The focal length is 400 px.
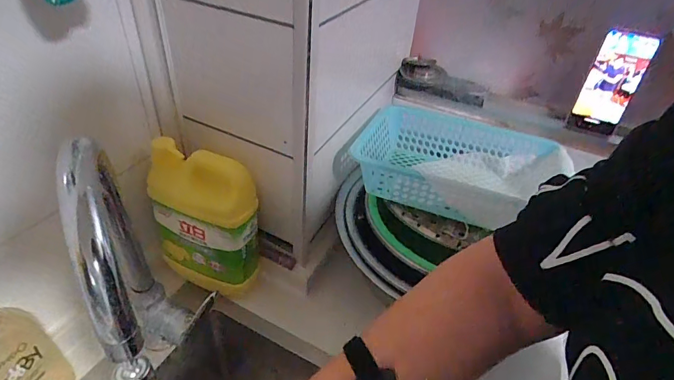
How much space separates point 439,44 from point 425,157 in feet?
0.815

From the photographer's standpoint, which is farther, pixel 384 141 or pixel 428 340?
pixel 384 141

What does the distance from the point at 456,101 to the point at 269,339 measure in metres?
0.493

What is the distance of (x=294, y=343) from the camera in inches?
21.26

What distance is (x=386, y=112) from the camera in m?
0.646

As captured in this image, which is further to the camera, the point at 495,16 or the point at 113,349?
the point at 495,16

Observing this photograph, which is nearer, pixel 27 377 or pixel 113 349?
pixel 113 349

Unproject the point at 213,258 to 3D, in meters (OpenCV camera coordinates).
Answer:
(-0.167, 0.093, 0.537)

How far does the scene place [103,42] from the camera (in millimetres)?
441

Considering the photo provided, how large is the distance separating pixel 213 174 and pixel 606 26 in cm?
61.6

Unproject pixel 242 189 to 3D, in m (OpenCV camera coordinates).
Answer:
(-0.116, 0.000, 0.486)

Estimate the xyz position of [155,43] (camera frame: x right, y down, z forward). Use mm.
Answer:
(-220, -176, 477)

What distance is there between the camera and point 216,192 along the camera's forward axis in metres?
0.481

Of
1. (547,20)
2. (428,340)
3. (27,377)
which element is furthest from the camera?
(547,20)

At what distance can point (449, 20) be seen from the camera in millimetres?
724

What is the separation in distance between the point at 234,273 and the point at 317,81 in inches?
17.57

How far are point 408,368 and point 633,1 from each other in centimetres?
60.8

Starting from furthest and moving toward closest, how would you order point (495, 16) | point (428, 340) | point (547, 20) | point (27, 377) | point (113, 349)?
point (495, 16) → point (547, 20) → point (27, 377) → point (428, 340) → point (113, 349)

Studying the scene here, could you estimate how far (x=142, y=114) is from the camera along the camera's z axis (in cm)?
50.7

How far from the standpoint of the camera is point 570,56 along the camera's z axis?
2.098ft

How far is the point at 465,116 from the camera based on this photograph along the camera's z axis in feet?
2.255

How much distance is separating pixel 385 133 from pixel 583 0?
343 millimetres

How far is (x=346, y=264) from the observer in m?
0.614
